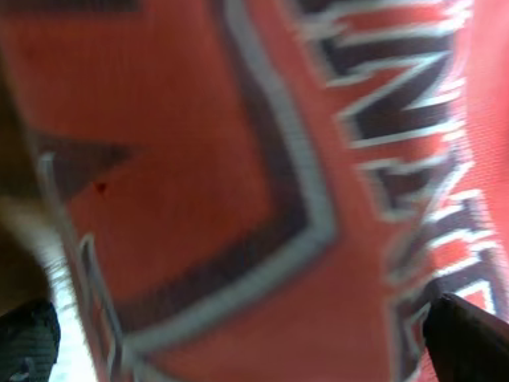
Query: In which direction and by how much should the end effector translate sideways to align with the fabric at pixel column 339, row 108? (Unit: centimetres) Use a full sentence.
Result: I need to move sideways to line up with the fabric at pixel column 339, row 108, and the move is 2.7 centimetres to the right.
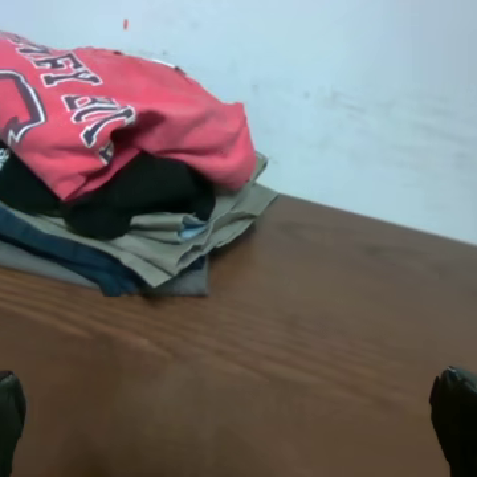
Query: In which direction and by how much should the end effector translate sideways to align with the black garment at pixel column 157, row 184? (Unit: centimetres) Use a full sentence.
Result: I need to move sideways to line up with the black garment at pixel column 157, row 184, and the move is 5.9 centimetres to the left.
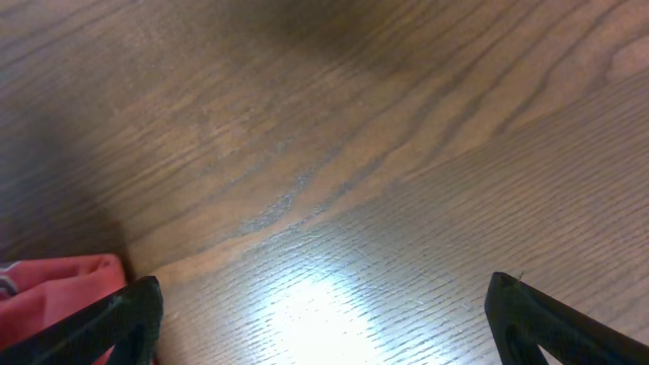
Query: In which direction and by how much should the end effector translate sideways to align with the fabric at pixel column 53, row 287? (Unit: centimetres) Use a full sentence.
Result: I need to move sideways to line up with the fabric at pixel column 53, row 287, and the move is 18.5 centimetres to the left.
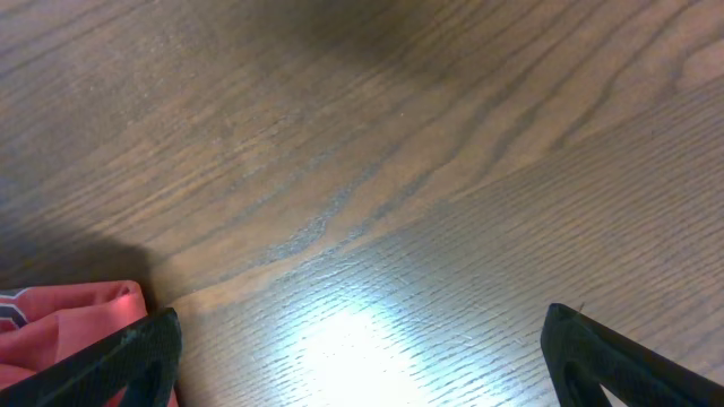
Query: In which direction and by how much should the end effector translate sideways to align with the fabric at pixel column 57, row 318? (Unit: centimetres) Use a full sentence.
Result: I need to move sideways to line up with the fabric at pixel column 57, row 318, and the move is 19.0 centimetres to the left.
